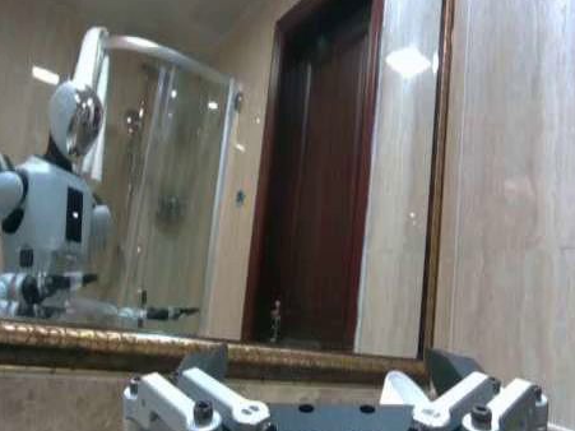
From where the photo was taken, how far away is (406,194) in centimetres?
120.8

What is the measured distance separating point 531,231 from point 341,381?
20.25 inches

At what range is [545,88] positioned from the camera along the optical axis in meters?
0.952

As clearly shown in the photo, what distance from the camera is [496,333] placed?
94.5 cm

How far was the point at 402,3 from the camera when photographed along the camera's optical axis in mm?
1383

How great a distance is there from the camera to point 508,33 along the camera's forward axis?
3.451 feet

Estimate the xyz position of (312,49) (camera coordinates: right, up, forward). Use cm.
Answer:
(12.9, 58.6, 197.1)

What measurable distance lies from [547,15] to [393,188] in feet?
1.668

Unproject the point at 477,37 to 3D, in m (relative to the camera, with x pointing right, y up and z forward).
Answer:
(0.524, 0.365, 1.118)

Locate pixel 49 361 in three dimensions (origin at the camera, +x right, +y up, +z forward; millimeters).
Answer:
(-303, -140, 547)

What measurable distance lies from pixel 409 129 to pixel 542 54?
373mm

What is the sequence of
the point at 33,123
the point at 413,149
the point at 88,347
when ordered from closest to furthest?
the point at 88,347 → the point at 33,123 → the point at 413,149

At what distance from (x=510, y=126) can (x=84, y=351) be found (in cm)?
98.1

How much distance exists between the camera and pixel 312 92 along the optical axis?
1919 millimetres

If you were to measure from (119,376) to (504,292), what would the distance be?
825 mm

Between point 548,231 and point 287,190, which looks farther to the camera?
point 287,190

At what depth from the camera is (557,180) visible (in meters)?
0.894

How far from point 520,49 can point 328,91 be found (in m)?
0.902

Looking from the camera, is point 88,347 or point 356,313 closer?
point 88,347

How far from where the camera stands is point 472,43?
1125mm

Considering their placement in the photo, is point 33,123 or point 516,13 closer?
point 33,123

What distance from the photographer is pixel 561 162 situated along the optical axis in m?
0.893

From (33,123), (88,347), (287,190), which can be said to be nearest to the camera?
(88,347)
